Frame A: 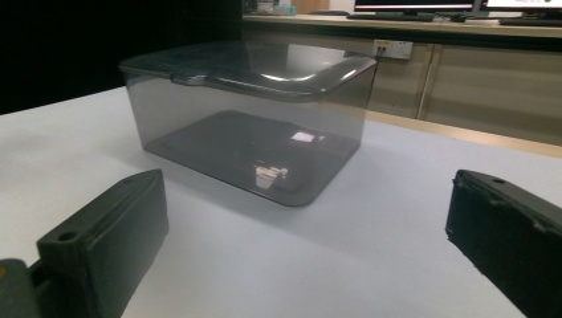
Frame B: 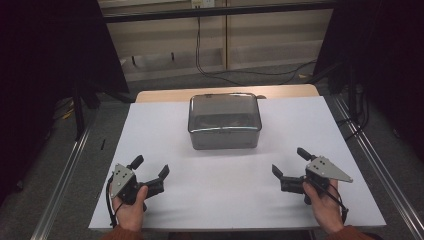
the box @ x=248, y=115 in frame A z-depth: 0.226 metres
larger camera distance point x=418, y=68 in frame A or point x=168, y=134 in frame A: point x=418, y=68 in frame A
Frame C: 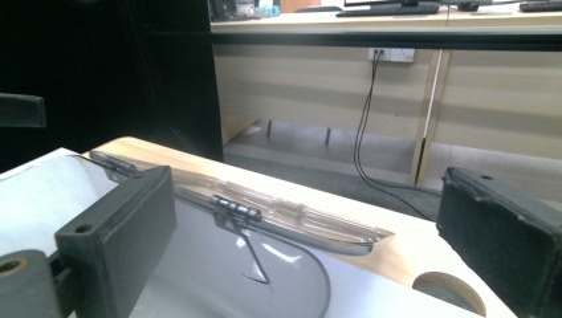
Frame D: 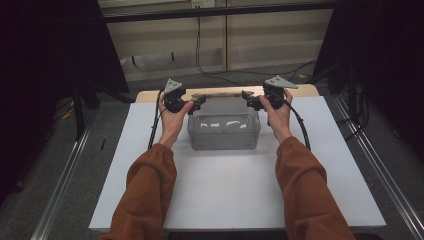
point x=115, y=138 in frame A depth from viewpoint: 0.368 metres
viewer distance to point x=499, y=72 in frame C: 1.025 metres
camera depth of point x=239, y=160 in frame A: 0.255 metres
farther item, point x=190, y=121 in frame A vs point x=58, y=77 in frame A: point x=58, y=77 in frame A
